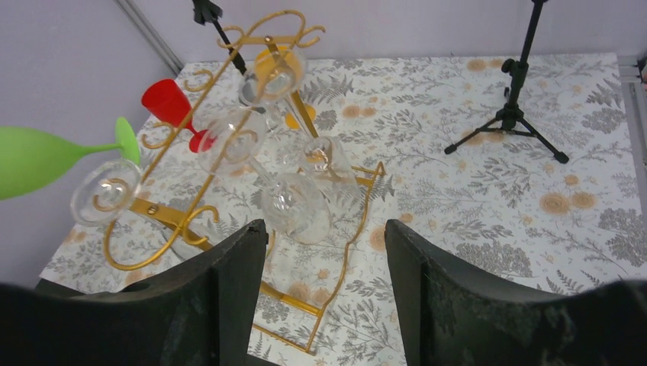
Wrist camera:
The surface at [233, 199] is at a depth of 0.70 metres.
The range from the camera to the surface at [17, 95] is 0.70 metres.
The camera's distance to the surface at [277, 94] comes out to 0.31 metres.
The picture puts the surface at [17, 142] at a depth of 0.35 metres.
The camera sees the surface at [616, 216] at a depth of 0.49 metres.
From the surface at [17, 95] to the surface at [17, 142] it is 0.50 metres.
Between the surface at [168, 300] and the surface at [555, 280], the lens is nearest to the surface at [168, 300].
